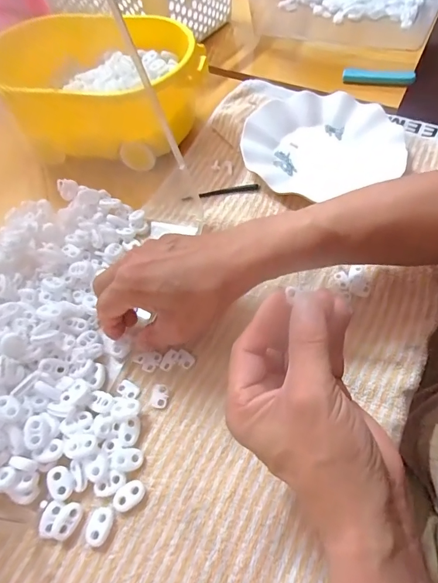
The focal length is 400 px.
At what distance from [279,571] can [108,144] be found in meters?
0.43

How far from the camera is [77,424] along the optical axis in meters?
0.31

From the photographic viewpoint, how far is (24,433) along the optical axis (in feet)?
0.98

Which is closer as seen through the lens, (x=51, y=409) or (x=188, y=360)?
(x=51, y=409)

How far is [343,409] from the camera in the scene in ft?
0.65

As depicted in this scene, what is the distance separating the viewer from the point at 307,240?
0.933 ft

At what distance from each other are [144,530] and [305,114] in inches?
18.40

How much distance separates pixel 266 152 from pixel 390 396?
0.982 feet

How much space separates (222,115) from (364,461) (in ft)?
1.49

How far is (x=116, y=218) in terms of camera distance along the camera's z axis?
0.41 m

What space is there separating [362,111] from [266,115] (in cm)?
11.9

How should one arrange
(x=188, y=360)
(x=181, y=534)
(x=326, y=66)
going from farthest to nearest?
1. (x=326, y=66)
2. (x=188, y=360)
3. (x=181, y=534)

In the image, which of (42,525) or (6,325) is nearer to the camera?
(42,525)

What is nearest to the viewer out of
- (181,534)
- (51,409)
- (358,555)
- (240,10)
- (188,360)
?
(358,555)

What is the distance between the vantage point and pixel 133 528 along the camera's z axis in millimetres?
288

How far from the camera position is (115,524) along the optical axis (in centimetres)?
28.9

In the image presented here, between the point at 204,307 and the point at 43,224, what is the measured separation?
0.20 meters

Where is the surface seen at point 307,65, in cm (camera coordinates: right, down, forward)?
(14.2, -36.4, 60.7)

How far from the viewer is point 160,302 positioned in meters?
0.29

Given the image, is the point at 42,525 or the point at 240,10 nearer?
the point at 42,525

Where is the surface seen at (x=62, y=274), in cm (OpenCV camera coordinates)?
(-14.6, -1.7, 38.5)

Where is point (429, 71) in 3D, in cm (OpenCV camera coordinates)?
(79.4, -83.5, 139.7)

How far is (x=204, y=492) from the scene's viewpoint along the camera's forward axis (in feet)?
0.97
